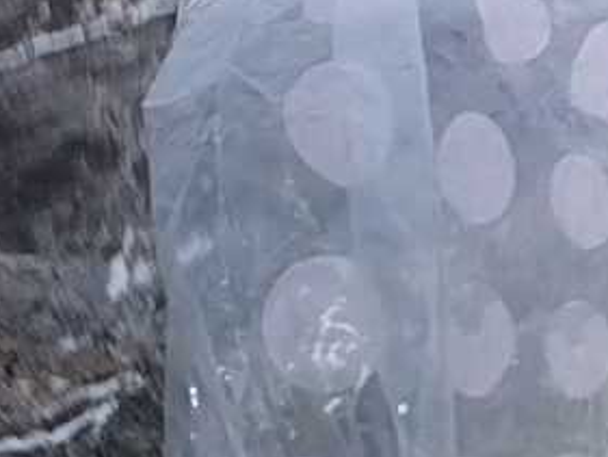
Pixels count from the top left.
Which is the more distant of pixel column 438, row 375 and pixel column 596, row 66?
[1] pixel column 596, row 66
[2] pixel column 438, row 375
1
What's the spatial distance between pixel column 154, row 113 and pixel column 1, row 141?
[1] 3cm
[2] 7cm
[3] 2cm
2
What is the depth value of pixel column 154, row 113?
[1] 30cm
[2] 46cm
1
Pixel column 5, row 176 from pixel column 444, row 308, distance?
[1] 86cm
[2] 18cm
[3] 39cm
2
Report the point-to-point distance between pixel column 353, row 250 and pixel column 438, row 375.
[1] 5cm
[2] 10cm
1
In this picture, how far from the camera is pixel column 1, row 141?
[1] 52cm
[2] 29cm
2
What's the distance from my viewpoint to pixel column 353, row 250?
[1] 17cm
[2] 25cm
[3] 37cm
2
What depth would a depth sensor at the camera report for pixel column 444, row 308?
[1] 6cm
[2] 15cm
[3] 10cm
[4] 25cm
4
